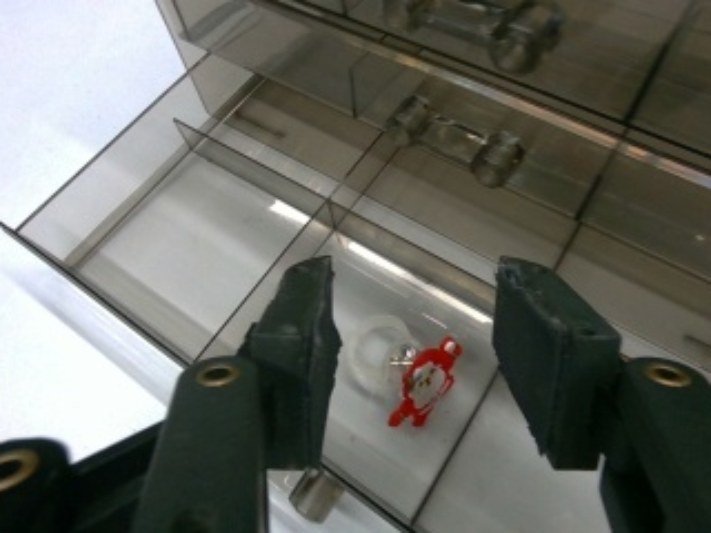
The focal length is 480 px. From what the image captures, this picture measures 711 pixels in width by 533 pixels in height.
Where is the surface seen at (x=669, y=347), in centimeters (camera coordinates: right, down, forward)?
(9.4, 2.4, 14.0)

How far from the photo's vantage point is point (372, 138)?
0.626 feet

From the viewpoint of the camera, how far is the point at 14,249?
0.184m

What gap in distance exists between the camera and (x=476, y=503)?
12.7 centimetres

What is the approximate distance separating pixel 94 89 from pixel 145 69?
0.080 ft

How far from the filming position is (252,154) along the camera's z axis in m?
0.194

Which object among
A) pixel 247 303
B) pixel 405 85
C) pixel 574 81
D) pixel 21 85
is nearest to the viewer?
pixel 574 81

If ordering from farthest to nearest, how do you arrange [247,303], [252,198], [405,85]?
[252,198]
[247,303]
[405,85]

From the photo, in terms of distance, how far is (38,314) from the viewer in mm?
169

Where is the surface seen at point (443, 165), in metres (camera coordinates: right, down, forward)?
(0.033, -0.038, 0.180)

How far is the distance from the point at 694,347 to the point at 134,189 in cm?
19.5

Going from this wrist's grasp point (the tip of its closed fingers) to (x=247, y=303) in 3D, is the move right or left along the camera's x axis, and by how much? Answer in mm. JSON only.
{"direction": "left", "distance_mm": 49}

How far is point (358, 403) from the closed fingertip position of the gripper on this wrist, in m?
0.047

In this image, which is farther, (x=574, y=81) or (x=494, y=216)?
(x=494, y=216)

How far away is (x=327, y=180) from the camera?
0.603 ft

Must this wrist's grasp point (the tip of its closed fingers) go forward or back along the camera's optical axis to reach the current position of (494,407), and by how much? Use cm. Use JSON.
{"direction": "forward", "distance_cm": 2.6}

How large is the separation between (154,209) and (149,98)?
0.065m

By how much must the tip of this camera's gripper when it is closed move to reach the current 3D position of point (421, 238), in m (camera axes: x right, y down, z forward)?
(0.010, -0.016, 0.056)

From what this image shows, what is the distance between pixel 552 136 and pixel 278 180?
0.350ft

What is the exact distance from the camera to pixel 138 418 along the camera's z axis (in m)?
0.148

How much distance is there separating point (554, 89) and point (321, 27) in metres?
0.063

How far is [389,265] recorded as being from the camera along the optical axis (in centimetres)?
16.4

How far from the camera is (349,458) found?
0.445 feet

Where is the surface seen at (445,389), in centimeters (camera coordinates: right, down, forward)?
(2.5, 3.5, 13.5)

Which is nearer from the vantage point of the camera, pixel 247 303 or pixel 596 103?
pixel 596 103

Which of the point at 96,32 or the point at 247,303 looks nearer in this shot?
the point at 247,303
